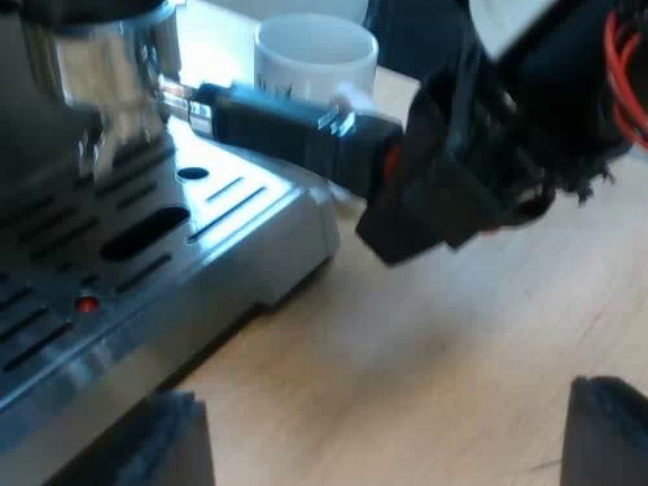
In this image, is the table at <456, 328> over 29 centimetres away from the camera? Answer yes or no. Yes
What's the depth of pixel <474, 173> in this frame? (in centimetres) 23.1 centimetres
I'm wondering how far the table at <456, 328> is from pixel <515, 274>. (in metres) 0.070 metres
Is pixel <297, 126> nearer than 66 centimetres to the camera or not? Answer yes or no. Yes
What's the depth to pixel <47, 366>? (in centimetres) 32.9 centimetres
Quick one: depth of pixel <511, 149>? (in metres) 0.232 metres
